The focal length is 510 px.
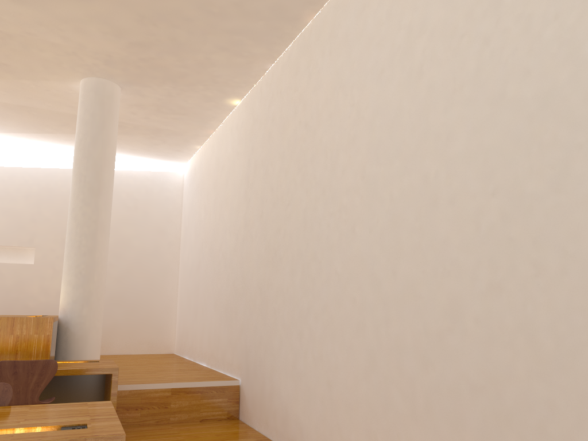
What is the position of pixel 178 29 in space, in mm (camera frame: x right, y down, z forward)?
(-1014, -1682, 4487)

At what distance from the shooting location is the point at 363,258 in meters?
3.13

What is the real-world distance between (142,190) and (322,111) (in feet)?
18.4

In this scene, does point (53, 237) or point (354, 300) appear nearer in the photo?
point (354, 300)

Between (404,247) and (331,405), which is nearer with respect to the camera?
(404,247)

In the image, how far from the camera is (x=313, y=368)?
12.0 ft

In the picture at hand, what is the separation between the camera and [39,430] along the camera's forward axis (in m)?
1.90

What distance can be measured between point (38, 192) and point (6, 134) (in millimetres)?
1010

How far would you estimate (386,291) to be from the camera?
2.88 metres

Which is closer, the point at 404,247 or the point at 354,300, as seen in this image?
the point at 404,247

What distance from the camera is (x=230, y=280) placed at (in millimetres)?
5783

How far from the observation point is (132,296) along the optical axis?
835cm

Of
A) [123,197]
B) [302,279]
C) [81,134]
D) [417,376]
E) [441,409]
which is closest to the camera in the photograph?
[441,409]

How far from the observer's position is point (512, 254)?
2.06 metres

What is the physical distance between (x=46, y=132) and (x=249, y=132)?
11.7ft

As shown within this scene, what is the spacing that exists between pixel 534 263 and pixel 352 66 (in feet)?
6.62

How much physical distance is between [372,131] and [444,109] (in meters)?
0.68

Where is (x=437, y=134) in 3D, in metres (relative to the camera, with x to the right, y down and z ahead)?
(0.72, -0.44, 2.57)

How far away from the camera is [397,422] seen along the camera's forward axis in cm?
268

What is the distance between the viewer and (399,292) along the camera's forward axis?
275 cm

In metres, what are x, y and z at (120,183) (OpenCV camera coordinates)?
(-2.92, -0.62, 8.58)

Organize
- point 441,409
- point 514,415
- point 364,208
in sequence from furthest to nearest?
1. point 364,208
2. point 441,409
3. point 514,415

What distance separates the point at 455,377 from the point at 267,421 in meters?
2.51
